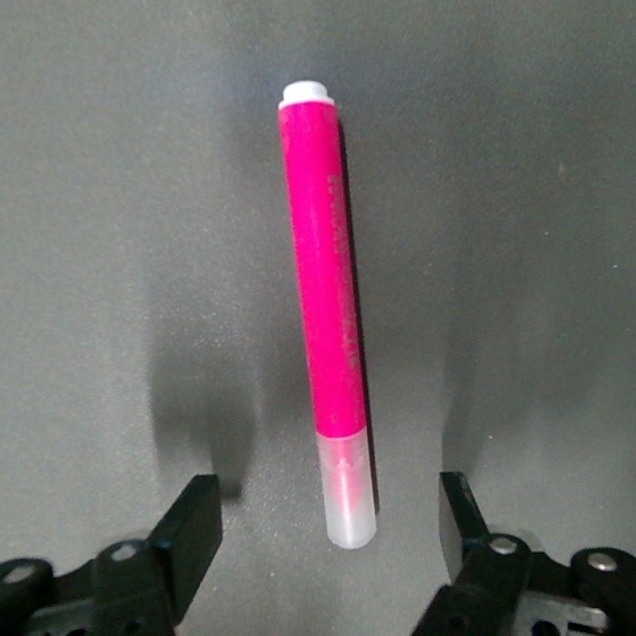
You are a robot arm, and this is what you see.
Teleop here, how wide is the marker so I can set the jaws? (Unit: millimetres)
Roughly 16 millimeters

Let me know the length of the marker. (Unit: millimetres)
Roughly 136 millimeters

